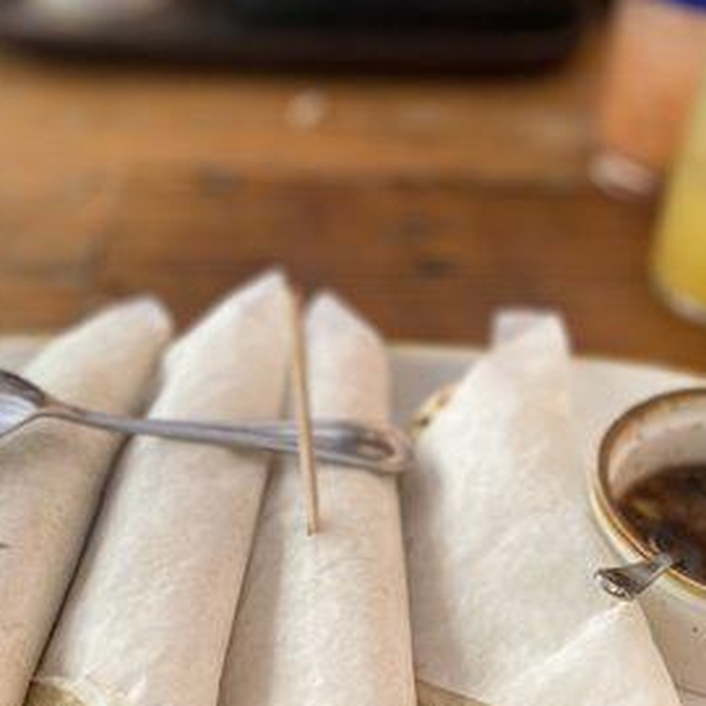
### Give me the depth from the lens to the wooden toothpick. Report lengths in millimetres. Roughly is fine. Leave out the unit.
409

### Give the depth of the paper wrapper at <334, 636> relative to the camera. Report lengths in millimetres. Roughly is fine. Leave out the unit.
369

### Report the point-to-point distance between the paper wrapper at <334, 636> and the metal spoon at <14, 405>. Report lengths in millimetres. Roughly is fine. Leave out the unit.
105

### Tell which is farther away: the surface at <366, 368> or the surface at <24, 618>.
surface at <366, 368>

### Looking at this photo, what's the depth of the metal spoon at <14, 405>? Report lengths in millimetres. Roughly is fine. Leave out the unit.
407

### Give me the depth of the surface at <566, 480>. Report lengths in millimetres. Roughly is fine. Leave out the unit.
409

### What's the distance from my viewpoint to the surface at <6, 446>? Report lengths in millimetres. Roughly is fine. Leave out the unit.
406

